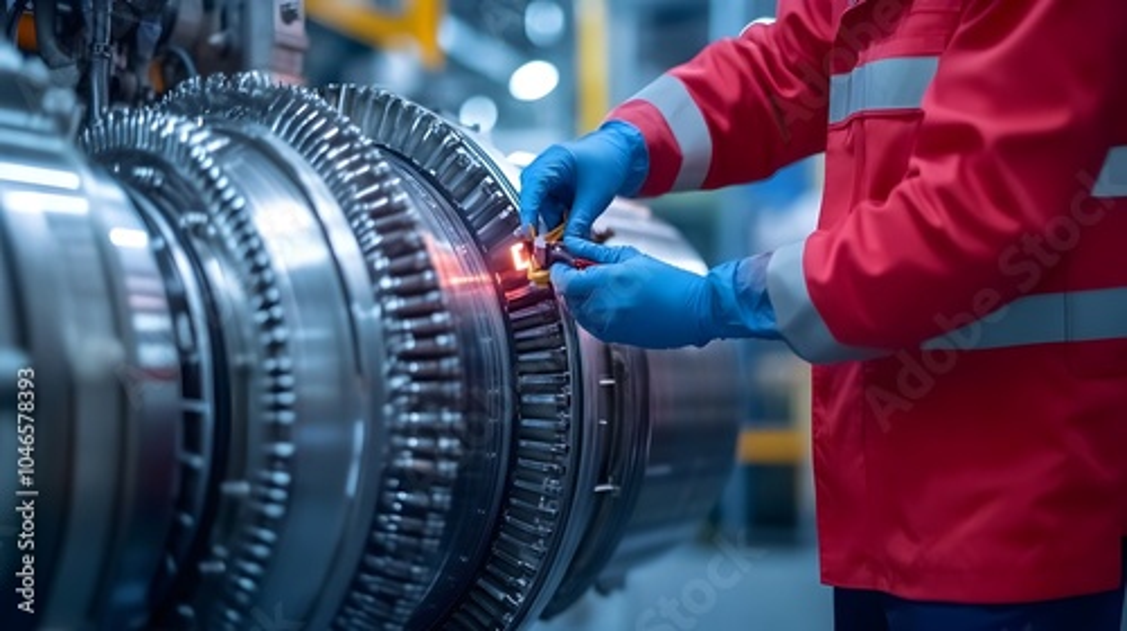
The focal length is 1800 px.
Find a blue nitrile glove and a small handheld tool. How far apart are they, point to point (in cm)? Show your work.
Blue nitrile glove: pixel (663, 298), depth: about 164.1 cm
Small handheld tool: pixel (548, 255), depth: about 170.7 cm
Difference in the image plane: about 11.3 cm
Depth difference = 170.7 - 164.1 = 6.6 cm
Total distance = sqrt(difference in the image plane^2 + depth difference^2) = sqrt(11.3^2 + 6.6^2) = 13.1 cm
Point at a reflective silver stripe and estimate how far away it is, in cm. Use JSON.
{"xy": [803, 312], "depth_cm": 157.5}
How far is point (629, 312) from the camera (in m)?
1.644
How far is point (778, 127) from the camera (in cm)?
196.0
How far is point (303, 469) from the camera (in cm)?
142.4
